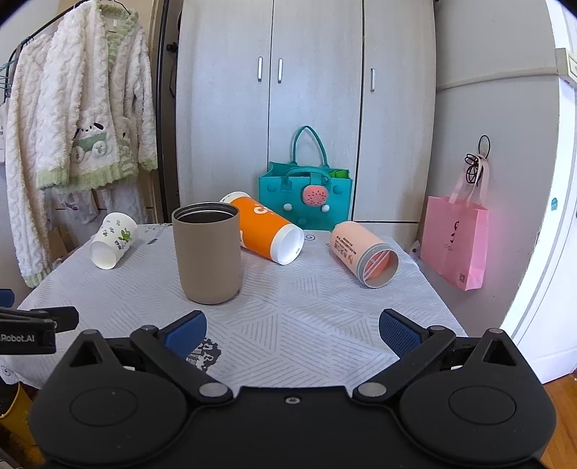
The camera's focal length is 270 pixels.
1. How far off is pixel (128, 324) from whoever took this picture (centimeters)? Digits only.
24.3
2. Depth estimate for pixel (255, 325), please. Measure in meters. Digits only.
0.267
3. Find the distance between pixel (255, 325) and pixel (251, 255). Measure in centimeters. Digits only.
15.4
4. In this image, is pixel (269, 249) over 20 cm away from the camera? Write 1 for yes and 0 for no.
1
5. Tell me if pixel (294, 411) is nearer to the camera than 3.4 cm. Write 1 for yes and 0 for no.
0
